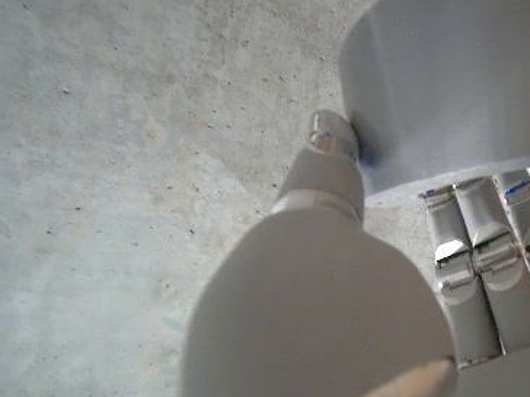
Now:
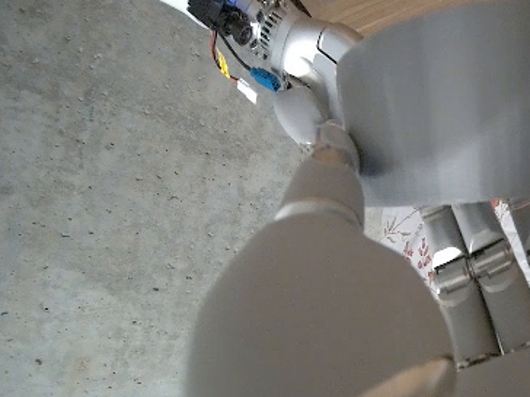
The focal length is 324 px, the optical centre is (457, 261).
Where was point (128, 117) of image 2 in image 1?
[260, 14]
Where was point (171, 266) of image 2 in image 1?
[286, 166]
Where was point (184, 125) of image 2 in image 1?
[304, 28]
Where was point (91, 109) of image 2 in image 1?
[231, 4]
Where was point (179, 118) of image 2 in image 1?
[301, 19]
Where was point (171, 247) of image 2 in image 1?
[287, 149]
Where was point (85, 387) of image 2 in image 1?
[222, 259]
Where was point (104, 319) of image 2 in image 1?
[236, 204]
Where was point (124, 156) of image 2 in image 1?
[255, 55]
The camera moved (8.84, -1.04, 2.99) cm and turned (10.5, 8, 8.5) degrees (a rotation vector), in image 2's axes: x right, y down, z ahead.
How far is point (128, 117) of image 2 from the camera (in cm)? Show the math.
Same point in image 1: (260, 14)
Lens distortion: small, but non-square pixels can throw off triangulation
Estimated depth ≈ 61.0 cm
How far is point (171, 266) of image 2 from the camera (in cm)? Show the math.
Same point in image 1: (286, 166)
Lens distortion: small, but non-square pixels can throw off triangulation
Estimated depth ≈ 69.8 cm
